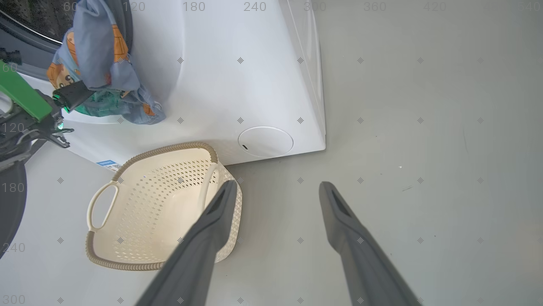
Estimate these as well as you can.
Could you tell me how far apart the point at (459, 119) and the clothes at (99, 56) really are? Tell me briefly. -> Estimated: 544 mm.
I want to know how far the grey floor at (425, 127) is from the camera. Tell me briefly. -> 374 mm, roughly.
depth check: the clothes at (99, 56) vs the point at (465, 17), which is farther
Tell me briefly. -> The point at (465, 17), by depth.
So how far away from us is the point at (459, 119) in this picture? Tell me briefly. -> Maybe 357 mm.
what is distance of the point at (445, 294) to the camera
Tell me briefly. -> About 254 mm.
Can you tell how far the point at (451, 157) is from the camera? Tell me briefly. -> It's roughly 332 mm from the lens.
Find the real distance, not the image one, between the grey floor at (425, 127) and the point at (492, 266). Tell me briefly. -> Roughly 229 mm in a straight line.
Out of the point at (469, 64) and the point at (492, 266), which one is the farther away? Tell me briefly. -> The point at (469, 64) is the farther one.
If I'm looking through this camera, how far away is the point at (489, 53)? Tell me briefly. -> It's about 390 mm away.
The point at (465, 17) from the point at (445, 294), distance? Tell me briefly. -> approx 576 mm
